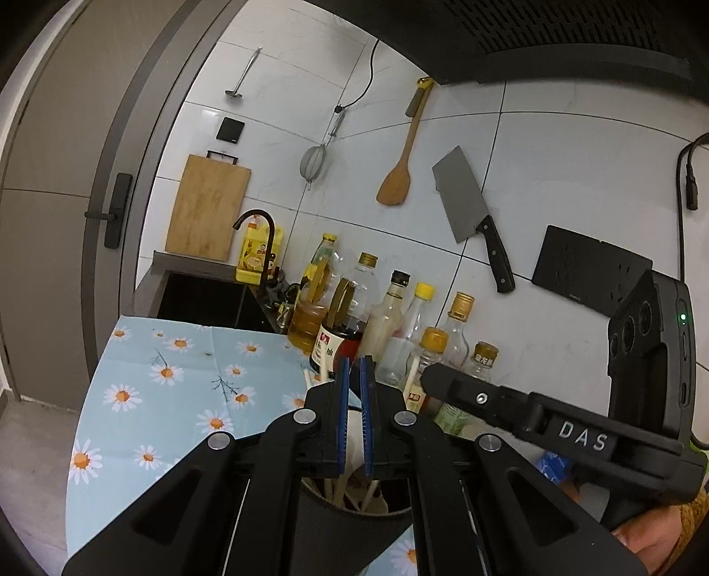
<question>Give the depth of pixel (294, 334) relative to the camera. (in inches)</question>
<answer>25.2 inches</answer>
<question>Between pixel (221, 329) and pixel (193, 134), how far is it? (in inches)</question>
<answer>28.7 inches</answer>
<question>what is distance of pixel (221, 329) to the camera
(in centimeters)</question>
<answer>56.7 centimeters</answer>
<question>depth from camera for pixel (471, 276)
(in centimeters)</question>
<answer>41.7 centimeters</answer>
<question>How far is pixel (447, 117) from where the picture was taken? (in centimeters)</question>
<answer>48.3 centimeters</answer>
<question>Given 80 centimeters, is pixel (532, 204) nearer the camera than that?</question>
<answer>yes</answer>
